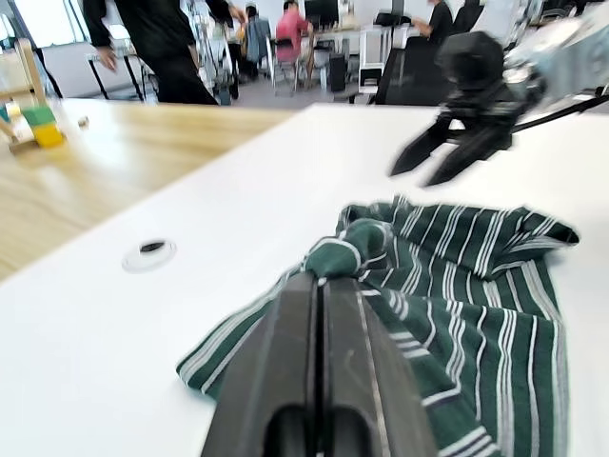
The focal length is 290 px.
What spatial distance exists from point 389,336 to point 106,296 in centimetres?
29.1

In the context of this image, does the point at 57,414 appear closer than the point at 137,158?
Yes

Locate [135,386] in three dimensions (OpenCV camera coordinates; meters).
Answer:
(-0.123, 0.096, 0.202)

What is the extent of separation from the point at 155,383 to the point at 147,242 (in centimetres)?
18.2

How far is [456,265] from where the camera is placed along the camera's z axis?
26.1cm

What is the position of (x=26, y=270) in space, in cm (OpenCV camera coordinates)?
(-30.2, 2.3, 30.3)

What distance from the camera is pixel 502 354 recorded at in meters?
0.191

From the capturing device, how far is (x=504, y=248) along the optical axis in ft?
0.839

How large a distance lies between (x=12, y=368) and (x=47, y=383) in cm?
3.9

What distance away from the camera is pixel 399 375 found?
60 mm

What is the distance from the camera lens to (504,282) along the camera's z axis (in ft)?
0.802

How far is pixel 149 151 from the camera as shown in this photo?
1.839ft

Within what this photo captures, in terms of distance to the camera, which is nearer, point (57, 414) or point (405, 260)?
point (57, 414)

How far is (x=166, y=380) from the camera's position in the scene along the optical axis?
0.668 feet

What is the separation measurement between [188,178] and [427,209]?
0.361 m

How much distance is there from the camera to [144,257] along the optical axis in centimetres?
31.0

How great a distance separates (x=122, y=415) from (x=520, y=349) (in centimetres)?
26.6

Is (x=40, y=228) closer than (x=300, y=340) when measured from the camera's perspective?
No

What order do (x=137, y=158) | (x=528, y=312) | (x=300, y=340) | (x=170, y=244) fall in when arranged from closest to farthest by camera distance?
(x=300, y=340) < (x=528, y=312) < (x=170, y=244) < (x=137, y=158)

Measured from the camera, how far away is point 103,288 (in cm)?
27.8

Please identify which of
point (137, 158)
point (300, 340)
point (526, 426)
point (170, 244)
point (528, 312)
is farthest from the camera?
point (137, 158)

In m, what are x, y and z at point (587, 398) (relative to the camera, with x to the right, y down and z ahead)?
(0.168, 0.091, 0.171)

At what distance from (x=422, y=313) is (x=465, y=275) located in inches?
2.76
